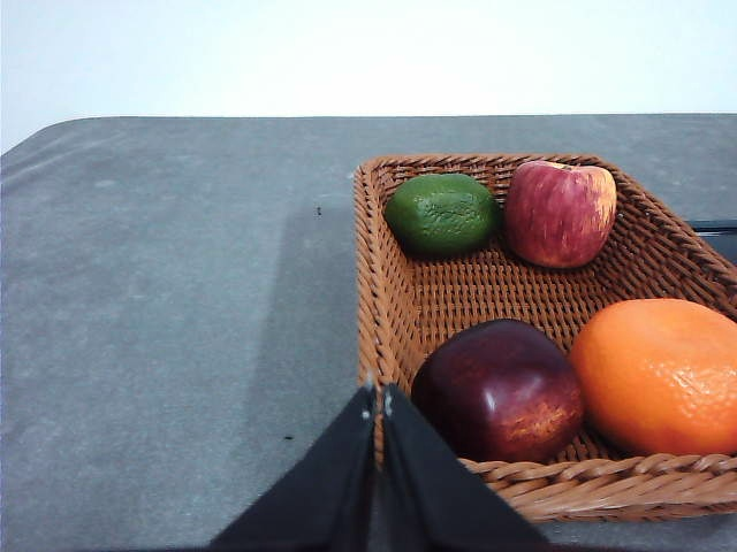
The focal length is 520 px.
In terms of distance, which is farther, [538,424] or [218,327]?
[218,327]

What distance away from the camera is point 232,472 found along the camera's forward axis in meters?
0.243

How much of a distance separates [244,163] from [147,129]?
18.7cm

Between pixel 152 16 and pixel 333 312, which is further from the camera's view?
pixel 152 16

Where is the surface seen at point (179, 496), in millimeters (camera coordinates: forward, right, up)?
(233, -90, -98)

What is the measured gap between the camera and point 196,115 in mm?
702

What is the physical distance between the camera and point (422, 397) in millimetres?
217

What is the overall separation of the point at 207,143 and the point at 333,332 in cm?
39.2

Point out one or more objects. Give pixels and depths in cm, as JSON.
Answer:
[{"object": "orange", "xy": [659, 375], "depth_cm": 20.6}, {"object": "dark red fruit", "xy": [498, 390], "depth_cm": 19.8}, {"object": "red-yellow apple", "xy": [561, 212], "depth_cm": 33.0}]

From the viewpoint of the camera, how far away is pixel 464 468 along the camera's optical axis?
8.8cm

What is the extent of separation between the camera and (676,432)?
20.1 cm

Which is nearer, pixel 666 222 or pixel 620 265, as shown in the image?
pixel 666 222

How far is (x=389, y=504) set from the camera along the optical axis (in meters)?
0.107

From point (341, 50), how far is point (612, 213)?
0.461m

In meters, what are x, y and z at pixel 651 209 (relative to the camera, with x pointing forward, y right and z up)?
(0.336, 0.171, 0.042)

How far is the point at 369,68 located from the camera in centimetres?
68.7

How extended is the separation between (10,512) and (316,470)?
0.214 m

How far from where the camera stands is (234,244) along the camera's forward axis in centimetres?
41.9
